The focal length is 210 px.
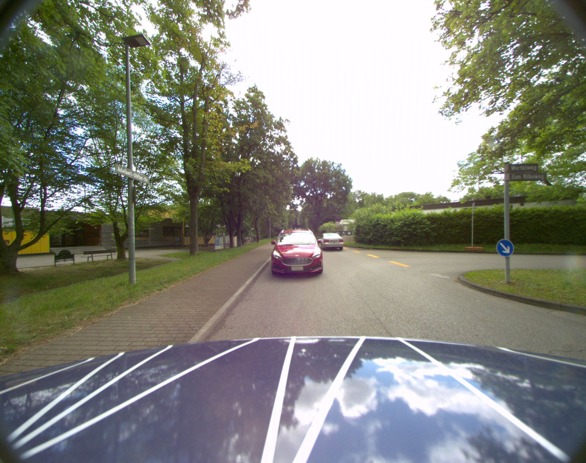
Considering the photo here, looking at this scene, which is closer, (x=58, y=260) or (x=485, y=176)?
(x=58, y=260)

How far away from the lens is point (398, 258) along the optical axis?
38.2 feet

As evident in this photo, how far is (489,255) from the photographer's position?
40.3 ft

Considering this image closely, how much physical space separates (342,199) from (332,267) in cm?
4297

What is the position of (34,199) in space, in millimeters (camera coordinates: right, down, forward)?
(-11867, -1542, 9400)

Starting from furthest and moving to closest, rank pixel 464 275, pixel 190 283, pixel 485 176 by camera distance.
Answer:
pixel 485 176 → pixel 464 275 → pixel 190 283

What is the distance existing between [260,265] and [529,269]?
34.6 ft

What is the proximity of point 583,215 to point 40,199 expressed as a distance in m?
29.2

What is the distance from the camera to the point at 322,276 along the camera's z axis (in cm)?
753

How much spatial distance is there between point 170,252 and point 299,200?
31334 mm

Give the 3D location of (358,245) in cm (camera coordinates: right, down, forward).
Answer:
(581, 104, 1850)

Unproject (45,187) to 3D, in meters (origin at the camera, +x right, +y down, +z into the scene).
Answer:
(-11.32, -2.09, 9.37)

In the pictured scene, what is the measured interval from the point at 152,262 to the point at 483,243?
24.0m

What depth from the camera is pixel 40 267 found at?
1358 centimetres

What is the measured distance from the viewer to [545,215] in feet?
39.7

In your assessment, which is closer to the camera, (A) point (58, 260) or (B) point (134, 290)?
(B) point (134, 290)

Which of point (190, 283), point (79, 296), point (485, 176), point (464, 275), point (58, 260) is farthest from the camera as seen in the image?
point (485, 176)

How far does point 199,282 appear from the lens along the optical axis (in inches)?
252

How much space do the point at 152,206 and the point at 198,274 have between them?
42.3ft

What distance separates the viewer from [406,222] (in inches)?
597

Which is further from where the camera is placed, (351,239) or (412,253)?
(351,239)

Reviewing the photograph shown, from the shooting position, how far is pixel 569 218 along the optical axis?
11667 millimetres

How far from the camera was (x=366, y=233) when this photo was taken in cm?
1792
